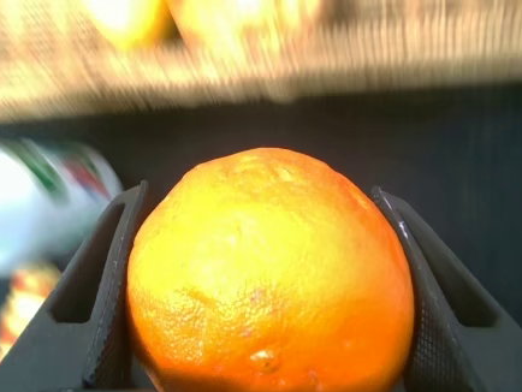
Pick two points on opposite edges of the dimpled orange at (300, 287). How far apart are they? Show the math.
Actual size ≈ 6.7 cm
Edges: (128, 287), (413, 287)
Size in pixels = 413 - 128 = 285 px
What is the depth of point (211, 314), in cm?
7.8
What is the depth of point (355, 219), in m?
0.090
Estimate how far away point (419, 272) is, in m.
0.095
